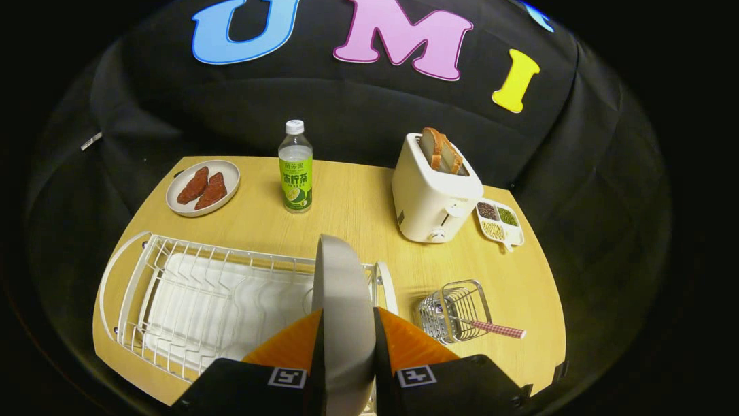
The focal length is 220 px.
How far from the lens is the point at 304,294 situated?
0.300 m

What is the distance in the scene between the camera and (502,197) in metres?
0.660

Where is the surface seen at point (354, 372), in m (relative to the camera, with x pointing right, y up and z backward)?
(-0.005, -0.086, -0.075)

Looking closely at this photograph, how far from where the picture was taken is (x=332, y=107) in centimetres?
50.9

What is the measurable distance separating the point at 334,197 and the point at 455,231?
27.2cm

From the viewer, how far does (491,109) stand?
22.25 inches

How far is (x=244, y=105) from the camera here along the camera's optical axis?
0.450m

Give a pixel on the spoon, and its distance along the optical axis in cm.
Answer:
(495, 328), 20.4 cm

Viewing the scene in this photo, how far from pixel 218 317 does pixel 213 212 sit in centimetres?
25.9

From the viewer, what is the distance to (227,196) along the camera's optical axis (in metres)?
0.396

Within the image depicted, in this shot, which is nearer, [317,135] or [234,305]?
[234,305]

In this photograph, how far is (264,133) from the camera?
529mm

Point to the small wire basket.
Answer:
[455, 309]

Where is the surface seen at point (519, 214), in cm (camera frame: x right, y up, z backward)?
(49.0, -1.5, -60.9)

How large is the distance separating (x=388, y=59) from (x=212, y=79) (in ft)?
1.453

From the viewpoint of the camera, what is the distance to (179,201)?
0.372 metres

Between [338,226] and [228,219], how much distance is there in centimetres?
22.7

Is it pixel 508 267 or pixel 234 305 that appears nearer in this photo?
pixel 234 305

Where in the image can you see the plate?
(340, 309)

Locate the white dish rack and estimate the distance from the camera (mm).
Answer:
(197, 296), 244 mm

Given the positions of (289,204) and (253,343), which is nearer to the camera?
(253,343)
